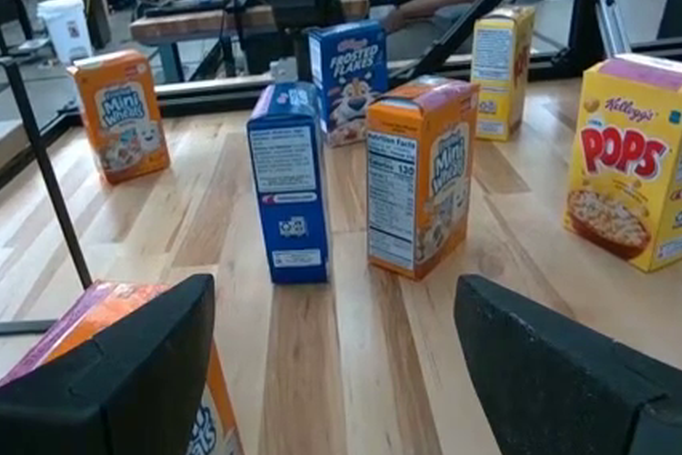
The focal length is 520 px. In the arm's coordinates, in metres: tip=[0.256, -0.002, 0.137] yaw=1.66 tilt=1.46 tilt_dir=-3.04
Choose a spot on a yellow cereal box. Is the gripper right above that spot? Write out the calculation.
Yellow cereal box: pixel (660, 106)
Where the gripper would land: below the picture
Offset right in the picture ~ 0.200 m
Offset up in the picture ~ 0.207 m
Picture right, in the arm's axes = (cos(yaw), sin(yaw)) = (cos(1.66), sin(1.66)) = (-0.089, 0.996)
Picture up, in the arm's axes = (-sin(yaw), cos(yaw)) = (-0.996, -0.089)
Move = offset right * picture right + offset up * picture up = 0.200 * (-0.089, 0.996) + 0.207 * (-0.996, -0.089) = (-0.224, 0.181) m
Target = tip + move = (0.256, -0.002) + (-0.224, 0.181) = (0.032, 0.179) m
Distance to move = sqrt((-0.224)**2 + 0.181**2) = 0.288 m
Lined up (within 0.02 m)? 0.288 >= 0.02, so no
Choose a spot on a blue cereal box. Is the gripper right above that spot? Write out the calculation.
Blue cereal box: pixel (285, 148)
Where the gripper would land: below the picture
Offset right in the picture ~ -0.021 m
Offset up in the picture ~ 0.213 m
Picture right, in the arm's axes = (cos(yaw), sin(yaw)) = (cos(1.66), sin(1.66)) = (-0.089, 0.996)
Picture up, in the arm's axes = (-sin(yaw), cos(yaw)) = (-0.996, -0.089)
Move = offset right * picture right + offset up * picture up = -0.021 * (-0.089, 0.996) + 0.213 * (-0.996, -0.089) = (-0.210, -0.040) m
Target = tip + move = (0.256, -0.002) + (-0.210, -0.040) = (0.046, -0.042) m
Distance to move = sqrt((-0.210)**2 + (-0.040)**2) = 0.214 m
Lined up (within 0.02 m)? 0.214 >= 0.02, so no
